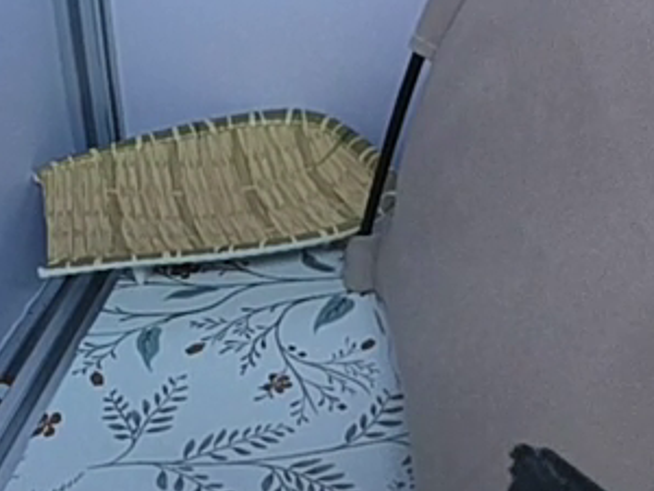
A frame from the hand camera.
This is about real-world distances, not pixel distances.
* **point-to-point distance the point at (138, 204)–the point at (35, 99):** 98 mm
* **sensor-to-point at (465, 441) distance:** 253 mm
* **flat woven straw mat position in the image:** (195, 188)
